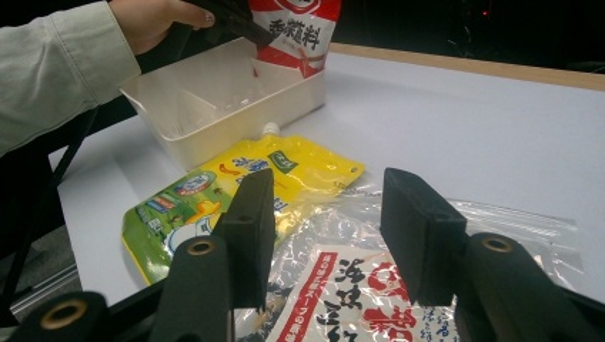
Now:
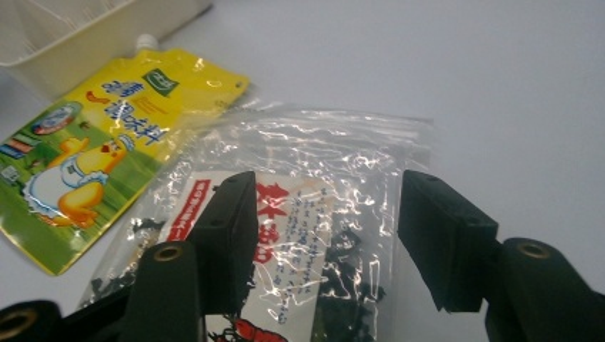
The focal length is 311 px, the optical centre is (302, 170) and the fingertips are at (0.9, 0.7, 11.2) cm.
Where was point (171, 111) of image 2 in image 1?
[291, 187]
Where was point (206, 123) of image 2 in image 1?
[325, 200]
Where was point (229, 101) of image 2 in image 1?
[346, 183]
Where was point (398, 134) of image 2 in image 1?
[535, 231]
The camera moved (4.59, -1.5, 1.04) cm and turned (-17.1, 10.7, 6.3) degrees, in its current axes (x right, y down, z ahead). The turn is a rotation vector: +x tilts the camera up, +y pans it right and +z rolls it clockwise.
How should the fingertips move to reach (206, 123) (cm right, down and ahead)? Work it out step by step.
In image 1: (325, 200)
Lens distortion: small
Corrected for the turn = (325, 200) rotated by (17.1, -10.7, -6.3) degrees = (264, 107)
Disparity in x = 264 - 206 = 58 px
Pixels from centre = 264 - 302 = -38 px
Depth = (focal length × move right - pixels from centre × move ahead) / disparity = (311 × 4.59 - (-38) × 1.04) / 58 = (1427.49 - (-39.52)) / 58 = 1467.01 / 58 = 25.3 cm
Right of the camera = (x - centre x) × depth / focal length = (206 - 302) × 25.3 / 311 = -7.8 cm
Down from the camera = (y - centre y) × depth / focal length = (123 - 170) × 25.3 / 311 = -3.8 cm
From the fingertips = (right, down, depth) - fingertips = (-7.8, -3.8, 25.3) - (0.9, 0.7, 11.2) = (-8.7, -4.5, 14.1) cm
Would closing now pinch that exact spot? no
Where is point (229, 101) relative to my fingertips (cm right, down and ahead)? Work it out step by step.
In image 1: (346, 183)
Lens distortion: small
Corrected for the turn = (346, 183) rotated by (17.1, -10.7, -6.3) degrees = (284, 87)
Disparity in x = 284 - 229 = 55 px
Pixels from centre = 284 - 302 = -18 px
Depth = (focal length × move right - pixels from centre × move ahead) / disparity = (311 × 4.59 - (-18) × 1.04) / 55 = (1427.49 - (-18.72)) / 55 = 1446.21 / 55 = 26.3 cm
Right of the camera = (x - centre x) × depth / focal length = (229 - 302) × 26.3 / 311 = -6.2 cm
Down from the camera = (y - centre y) × depth / focal length = (101 - 170) × 26.3 / 311 = -5.8 cm
From the fingertips = (right, down, depth) - fingertips = (-6.2, -5.8, 26.3) - (0.9, 0.7, 11.2) = (-7.1, -6.5, 15.1) cm
Would closing now pinch that exact spot? no
